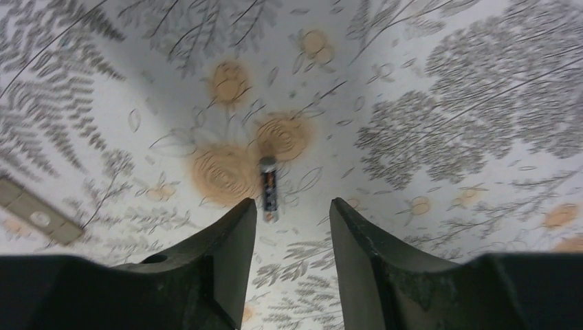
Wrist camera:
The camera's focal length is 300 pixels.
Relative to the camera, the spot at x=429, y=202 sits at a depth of 0.185 m.
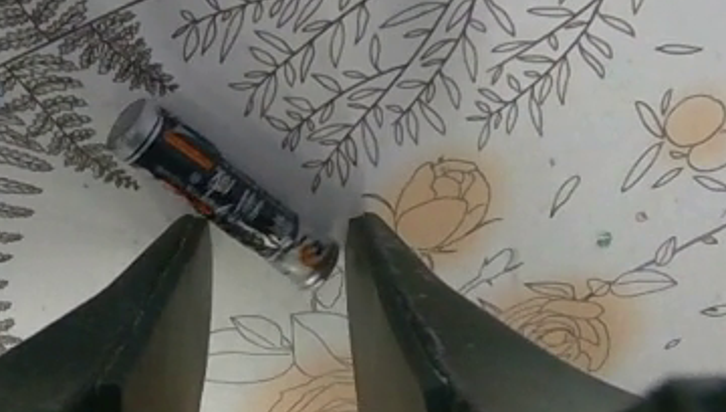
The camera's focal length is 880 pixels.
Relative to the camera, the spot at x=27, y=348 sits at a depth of 0.088 m.
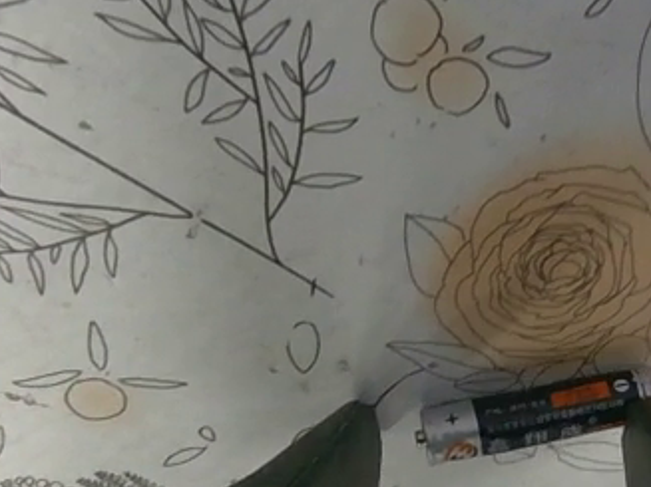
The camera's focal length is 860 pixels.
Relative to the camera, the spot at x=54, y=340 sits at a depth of 0.137 m.
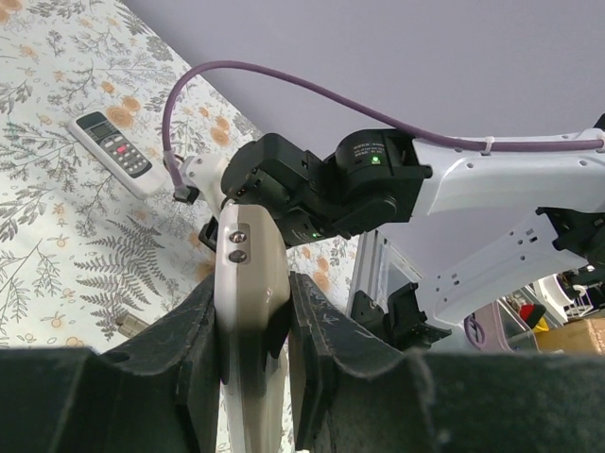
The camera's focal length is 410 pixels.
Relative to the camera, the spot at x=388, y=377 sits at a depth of 0.042 m.
